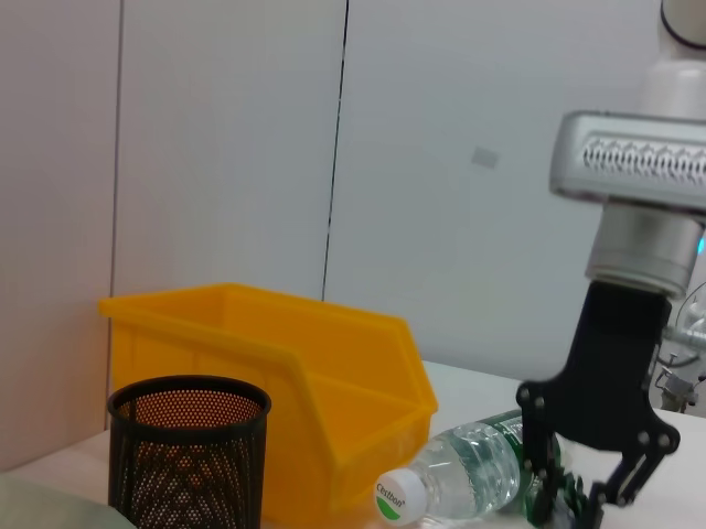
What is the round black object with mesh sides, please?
It is a black mesh cup, like a pen holder.

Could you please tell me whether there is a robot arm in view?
Yes, there is.

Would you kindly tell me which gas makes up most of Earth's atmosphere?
Nitrogen.

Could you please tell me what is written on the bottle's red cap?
The cap is white, not red; it seems to say "C'estbon".

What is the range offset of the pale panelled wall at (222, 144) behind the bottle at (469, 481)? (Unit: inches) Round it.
8

